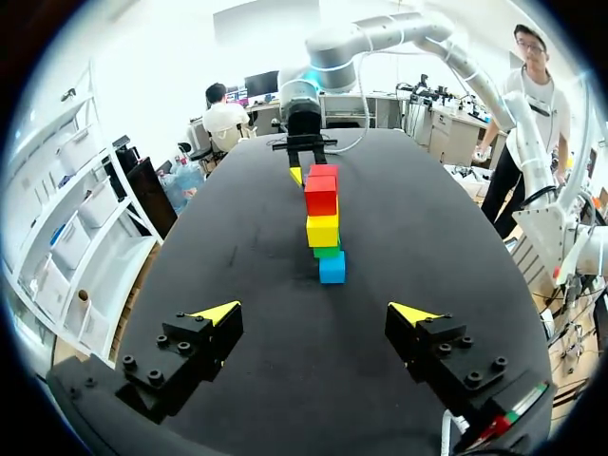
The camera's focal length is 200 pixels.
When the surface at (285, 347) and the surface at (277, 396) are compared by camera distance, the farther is the surface at (285, 347).
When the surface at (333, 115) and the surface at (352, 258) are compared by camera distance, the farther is the surface at (333, 115).
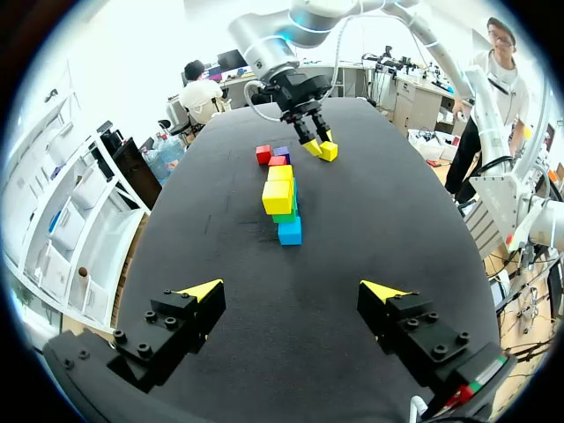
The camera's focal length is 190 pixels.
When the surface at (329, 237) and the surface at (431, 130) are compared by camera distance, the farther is the surface at (431, 130).
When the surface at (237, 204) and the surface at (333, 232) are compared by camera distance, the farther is the surface at (237, 204).
